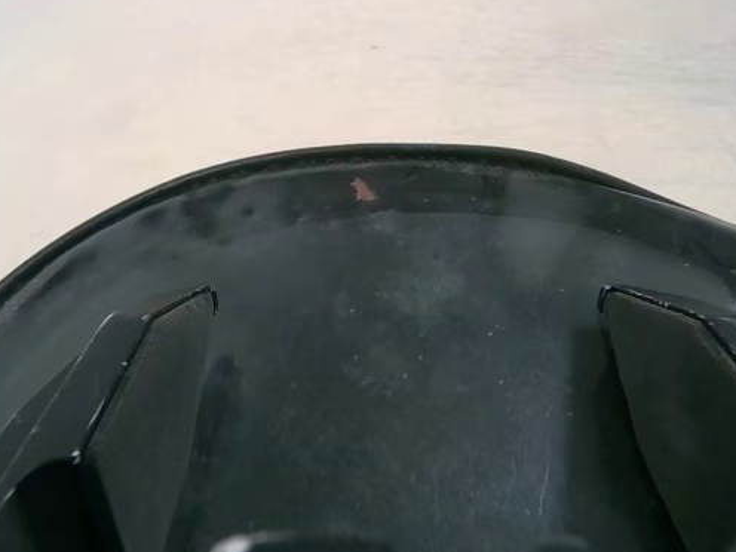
I need to know if the spot at (x=396, y=379) is closer than 3.2 inches to the camera.
(A) Yes (B) No
(B) No
How far is the spot at (x=5, y=358) beyond the spot at (x=429, y=463) as seen from the camera?
(A) 0.2 inches (B) 0.9 inches (C) 0.1 inches (D) 0.4 inches
(B) 0.9 inches
Distance of the spot at (x=588, y=356) from the lens?
(A) 4.1 inches (B) 1.9 inches
(A) 4.1 inches
Relative to the camera, is the spot at (x=214, y=511) nearer than the spot at (x=526, y=196)?
(A) Yes (B) No
(A) Yes
Let me know the depth of the spot at (x=214, y=352).
(A) 16.7 inches (B) 4.5 inches (C) 2.3 inches (D) 8.6 inches
(B) 4.5 inches
Give an estimate of the distance between the spot at (x=396, y=379) and the spot at (x=429, y=463).
(A) 1.2 inches (B) 2.3 inches (C) 0.6 inches
(C) 0.6 inches
What is the direct line distance between the spot at (x=214, y=511) and the spot at (x=214, y=352)?
(A) 2.9 inches (B) 4.5 inches (C) 1.2 inches (D) 1.9 inches
(C) 1.2 inches
Measure the straight-line distance from the spot at (x=588, y=356) to the spot at (x=526, y=196).
(A) 2.6 inches (B) 4.4 inches (C) 1.5 inches (D) 7.6 inches
(C) 1.5 inches
